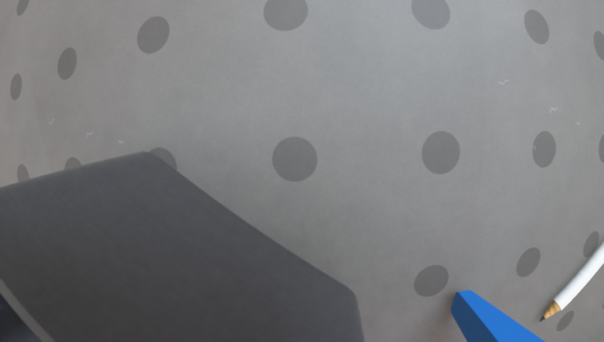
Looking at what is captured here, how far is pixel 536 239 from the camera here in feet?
0.261

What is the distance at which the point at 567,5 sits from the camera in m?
0.063

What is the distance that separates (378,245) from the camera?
8.3cm

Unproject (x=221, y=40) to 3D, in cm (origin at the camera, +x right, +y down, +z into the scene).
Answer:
(-2.3, -3.8, 7.5)

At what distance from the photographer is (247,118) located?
3.10 inches

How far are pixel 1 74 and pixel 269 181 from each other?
0.150 meters

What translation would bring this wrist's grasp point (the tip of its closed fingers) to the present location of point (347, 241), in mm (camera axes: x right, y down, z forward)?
(13, -23, 1)

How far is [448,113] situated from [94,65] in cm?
11.7

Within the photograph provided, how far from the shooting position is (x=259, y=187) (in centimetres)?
8.2

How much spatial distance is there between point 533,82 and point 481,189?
41 millimetres

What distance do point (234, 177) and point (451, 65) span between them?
0.072m

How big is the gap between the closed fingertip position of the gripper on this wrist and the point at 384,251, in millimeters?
32

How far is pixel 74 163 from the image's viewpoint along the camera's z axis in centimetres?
8.5

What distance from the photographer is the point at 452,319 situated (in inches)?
3.42

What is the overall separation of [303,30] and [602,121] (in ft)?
0.400

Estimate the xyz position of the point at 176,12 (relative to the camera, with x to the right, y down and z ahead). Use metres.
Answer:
(-0.039, -0.049, 0.074)

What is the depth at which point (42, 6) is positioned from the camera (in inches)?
2.93

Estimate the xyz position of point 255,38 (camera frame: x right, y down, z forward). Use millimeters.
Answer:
(-13, -37, 74)

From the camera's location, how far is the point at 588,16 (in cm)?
6.2
